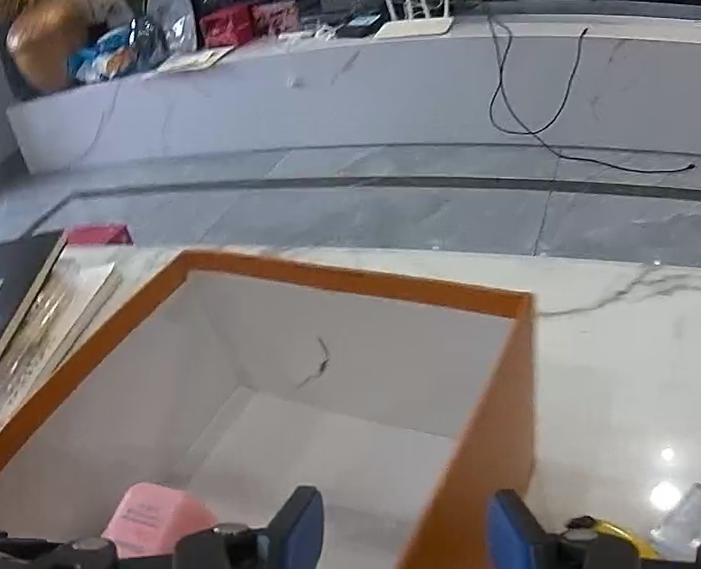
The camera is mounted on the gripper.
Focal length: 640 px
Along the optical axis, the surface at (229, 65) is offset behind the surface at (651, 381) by 1.44 m.
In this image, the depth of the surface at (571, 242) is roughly 1.27 m.
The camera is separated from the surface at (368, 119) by 1.77 m.
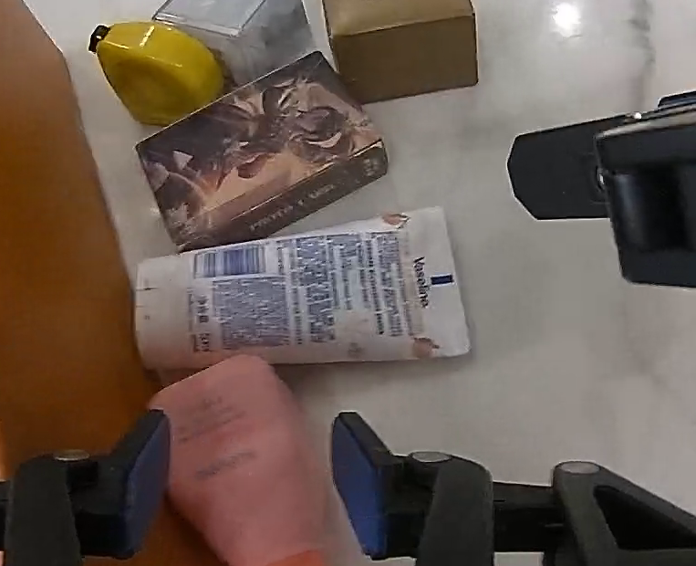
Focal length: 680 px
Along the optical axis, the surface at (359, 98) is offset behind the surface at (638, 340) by 0.06 m.
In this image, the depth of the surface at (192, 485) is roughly 0.19 m.
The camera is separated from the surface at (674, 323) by 0.23 m.
